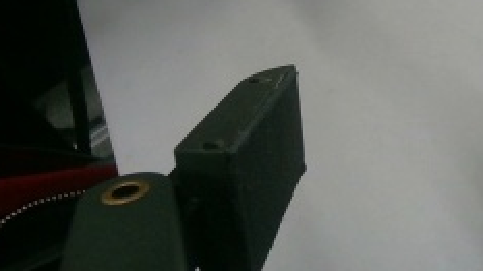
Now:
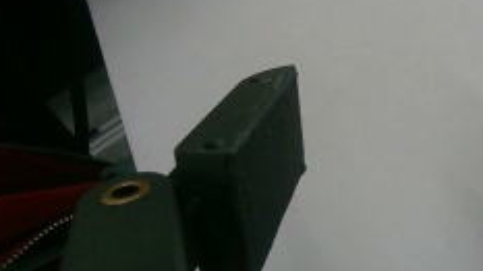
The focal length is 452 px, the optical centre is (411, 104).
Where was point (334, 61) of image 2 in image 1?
[332, 57]
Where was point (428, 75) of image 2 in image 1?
[434, 74]
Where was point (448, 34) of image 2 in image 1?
[457, 27]
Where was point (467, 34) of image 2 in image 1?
[478, 27]
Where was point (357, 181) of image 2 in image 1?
[357, 193]
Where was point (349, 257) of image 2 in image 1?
out of view
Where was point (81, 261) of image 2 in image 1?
on the gripper
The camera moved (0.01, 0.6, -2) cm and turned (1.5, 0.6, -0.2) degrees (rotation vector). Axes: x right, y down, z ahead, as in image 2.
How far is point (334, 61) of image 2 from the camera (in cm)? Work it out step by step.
Match in image 1: (332, 57)
Lens distortion: small
With the camera's turn undone = (332, 57) rotated by (-1.5, -0.6, 0.2) degrees = (327, 69)
Shift in y = 69 − 61 = 8 px, too small to triangulate
Depth ≈ 24.0 cm
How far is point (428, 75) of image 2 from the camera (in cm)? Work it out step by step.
Match in image 1: (434, 74)
Lens distortion: small
With the camera's turn undone = (434, 74) rotated by (-1.5, -0.6, 0.2) degrees = (429, 86)
Shift in y = 86 − 75 = 11 px
Pixels from centre = 86 − 104 = -18 px
Depth = (focal length × move down − pixels from centre × move ahead) / shift = (452 × 0.6 − (-18) × (-2)) / 11 = (271.2 − 36) / 11 = 235.2 / 11 = 21.4 cm
